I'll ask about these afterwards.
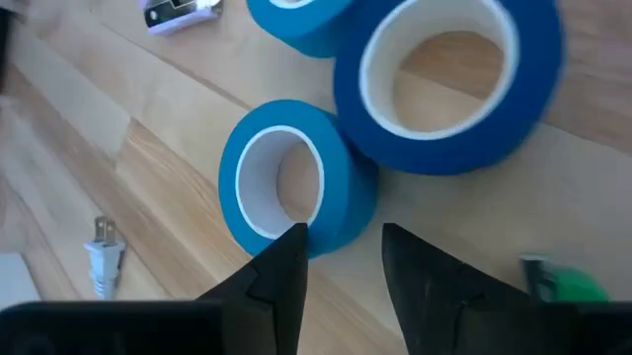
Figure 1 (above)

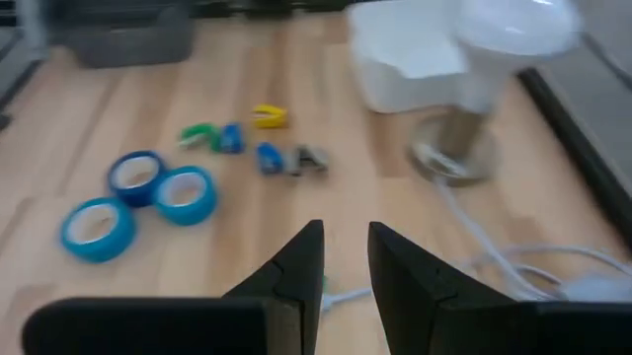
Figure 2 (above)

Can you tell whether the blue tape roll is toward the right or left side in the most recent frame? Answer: left
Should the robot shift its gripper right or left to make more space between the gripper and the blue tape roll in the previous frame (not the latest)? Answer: left
